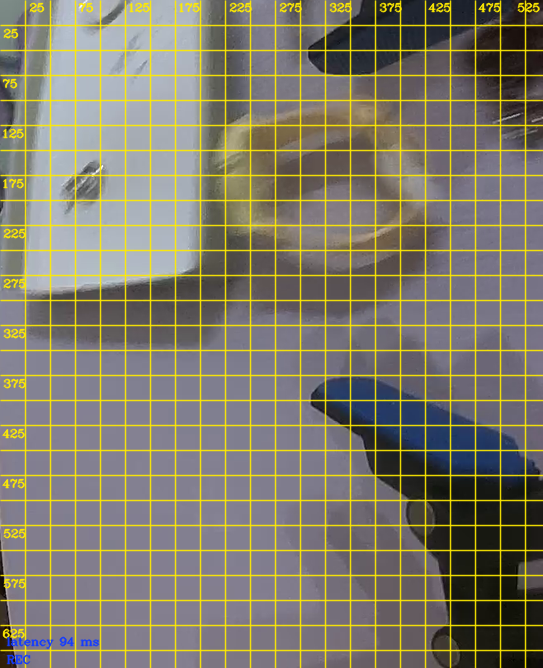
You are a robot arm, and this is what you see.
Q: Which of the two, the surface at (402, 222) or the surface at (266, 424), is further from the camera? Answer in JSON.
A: {"value": "surface at (266, 424)"}
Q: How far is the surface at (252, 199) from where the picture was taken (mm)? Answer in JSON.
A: {"value_mm": 183}
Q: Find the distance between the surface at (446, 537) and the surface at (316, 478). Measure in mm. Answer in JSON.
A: {"value_mm": 122}
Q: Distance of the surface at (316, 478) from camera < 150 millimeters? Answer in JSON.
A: {"value": false}
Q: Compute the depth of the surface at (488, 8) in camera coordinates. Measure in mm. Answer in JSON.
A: {"value_mm": 69}
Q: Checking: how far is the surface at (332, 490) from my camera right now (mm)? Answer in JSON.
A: {"value_mm": 192}
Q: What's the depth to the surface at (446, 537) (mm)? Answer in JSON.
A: {"value_mm": 78}
